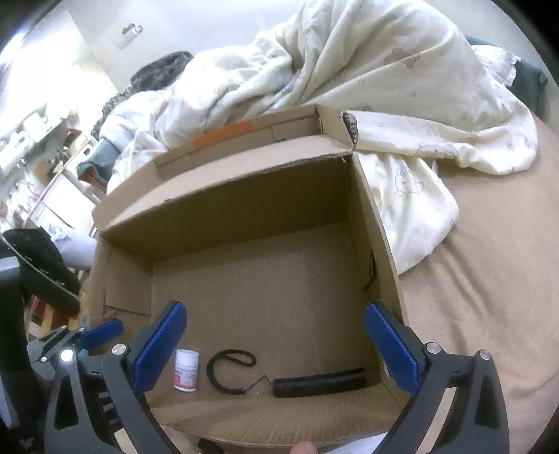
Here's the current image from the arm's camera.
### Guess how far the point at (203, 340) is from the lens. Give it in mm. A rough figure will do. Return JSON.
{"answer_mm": 220}

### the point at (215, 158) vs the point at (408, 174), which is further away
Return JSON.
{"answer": "point at (215, 158)"}

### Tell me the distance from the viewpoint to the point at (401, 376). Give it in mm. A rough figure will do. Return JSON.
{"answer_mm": 62}

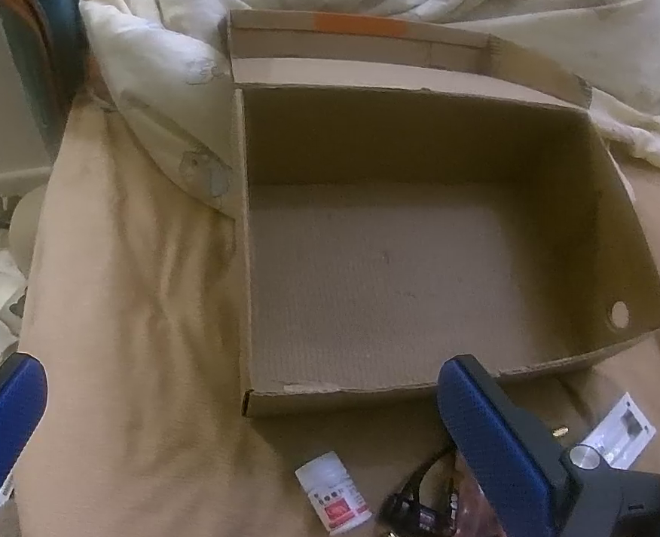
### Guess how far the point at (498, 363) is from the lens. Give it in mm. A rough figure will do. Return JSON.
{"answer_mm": 326}

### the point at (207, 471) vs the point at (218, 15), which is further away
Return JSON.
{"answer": "point at (218, 15)"}

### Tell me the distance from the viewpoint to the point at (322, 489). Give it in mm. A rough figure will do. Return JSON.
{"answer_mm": 245}

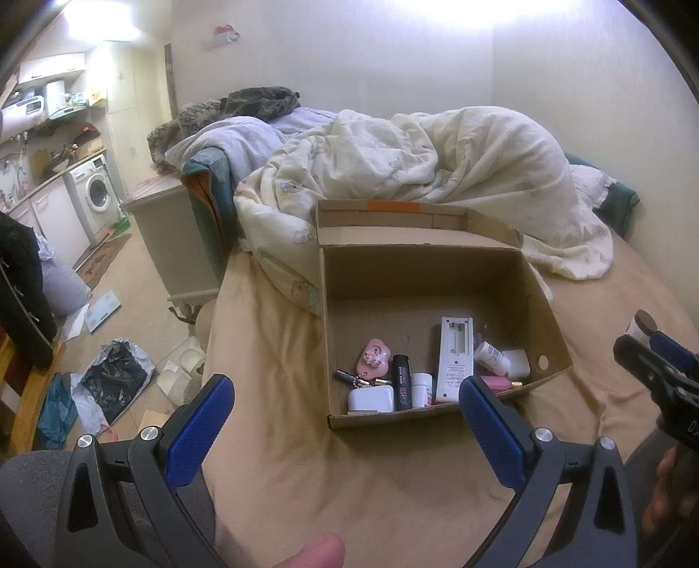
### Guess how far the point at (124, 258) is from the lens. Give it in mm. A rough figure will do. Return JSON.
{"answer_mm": 1459}

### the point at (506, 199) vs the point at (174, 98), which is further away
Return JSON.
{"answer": "point at (174, 98)"}

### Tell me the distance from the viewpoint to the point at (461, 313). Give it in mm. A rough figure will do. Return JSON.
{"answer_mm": 377}

